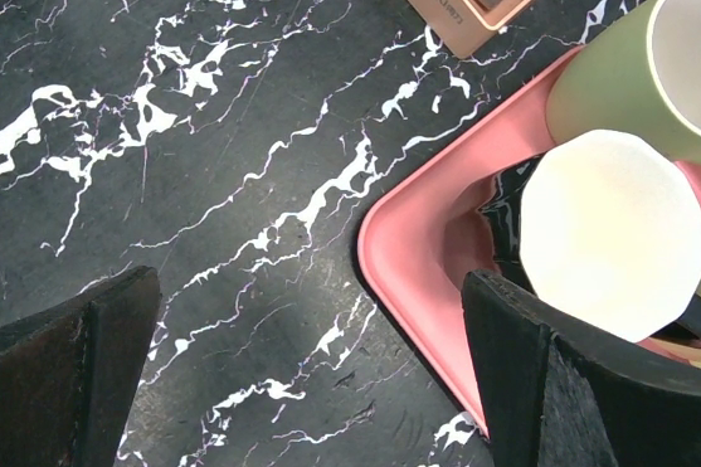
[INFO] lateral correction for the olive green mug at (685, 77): right
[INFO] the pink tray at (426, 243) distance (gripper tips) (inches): 6.9
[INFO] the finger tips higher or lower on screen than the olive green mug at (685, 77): lower
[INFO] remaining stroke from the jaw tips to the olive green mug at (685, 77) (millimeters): 145
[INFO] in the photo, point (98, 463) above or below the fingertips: below
